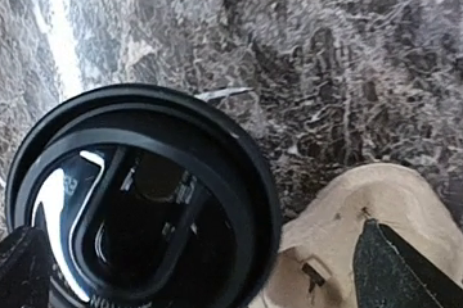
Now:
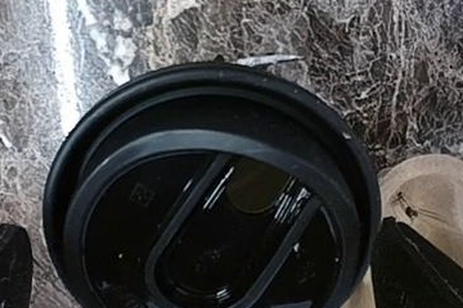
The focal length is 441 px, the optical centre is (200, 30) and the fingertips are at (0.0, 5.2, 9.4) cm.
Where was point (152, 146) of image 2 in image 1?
[70, 144]
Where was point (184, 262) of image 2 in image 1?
[107, 243]
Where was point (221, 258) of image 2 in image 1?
[138, 241]
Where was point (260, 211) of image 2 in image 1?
[164, 199]
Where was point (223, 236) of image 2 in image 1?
[137, 222]
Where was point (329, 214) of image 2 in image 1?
[214, 196]
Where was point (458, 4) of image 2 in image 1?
[399, 23]
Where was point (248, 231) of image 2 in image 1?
[157, 217]
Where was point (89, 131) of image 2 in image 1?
[35, 141]
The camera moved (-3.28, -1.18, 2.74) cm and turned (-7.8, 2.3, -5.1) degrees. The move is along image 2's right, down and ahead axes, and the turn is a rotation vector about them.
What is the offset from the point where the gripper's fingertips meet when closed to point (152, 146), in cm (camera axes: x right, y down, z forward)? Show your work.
In image 1: (70, 144)
Lens distortion: too large to triangulate
Estimated depth ≈ 8.8 cm
Right of the camera = (x − centre x) × depth ÷ focal length = (152 − 200) × 8.8 ÷ 441 = -1.0 cm
Down from the camera = (y − centre y) × depth ÷ focal length = (146 − 30) × 8.8 ÷ 441 = 2.3 cm
Offset = (right, down, depth) − fingertips = (-1.0, 2.3, 8.8) − (0.0, 5.2, 9.4) = (-1.0, -2.9, -0.6) cm
Between the fingers? no
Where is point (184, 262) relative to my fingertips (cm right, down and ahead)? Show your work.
In image 1: (107, 243)
Lens distortion: too large to triangulate
Estimated depth ≈ 9.2 cm
Right of the camera ≈ -0.4 cm
Down from the camera ≈ 5.4 cm
Offset = (right, down, depth) − fingertips = (-0.4, 5.4, 9.2) − (0.0, 5.2, 9.4) = (-0.4, 0.2, -0.2) cm
Between the fingers? yes
